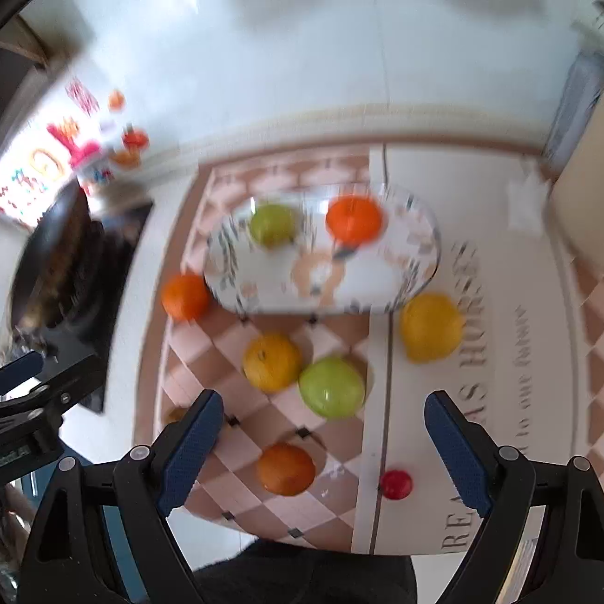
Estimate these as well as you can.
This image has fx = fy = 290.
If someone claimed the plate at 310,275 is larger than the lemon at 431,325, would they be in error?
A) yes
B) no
B) no
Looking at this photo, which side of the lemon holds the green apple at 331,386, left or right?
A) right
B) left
B) left
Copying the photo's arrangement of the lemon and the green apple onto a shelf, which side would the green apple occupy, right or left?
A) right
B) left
B) left
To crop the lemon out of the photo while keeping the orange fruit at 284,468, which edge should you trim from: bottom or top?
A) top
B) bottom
A) top
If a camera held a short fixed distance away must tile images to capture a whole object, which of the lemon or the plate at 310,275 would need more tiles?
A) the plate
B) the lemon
A) the plate
